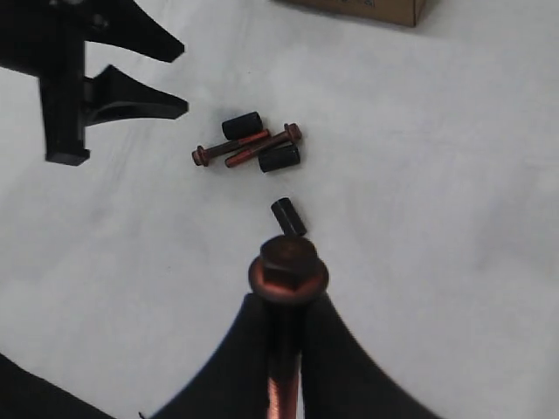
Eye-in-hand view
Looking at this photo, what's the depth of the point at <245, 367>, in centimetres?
8.1
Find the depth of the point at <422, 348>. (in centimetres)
31.7
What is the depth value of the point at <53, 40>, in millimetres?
235
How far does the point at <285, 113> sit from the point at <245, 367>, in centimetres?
32.0
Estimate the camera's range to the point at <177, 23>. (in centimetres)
43.4
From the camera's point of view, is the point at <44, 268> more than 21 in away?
No.
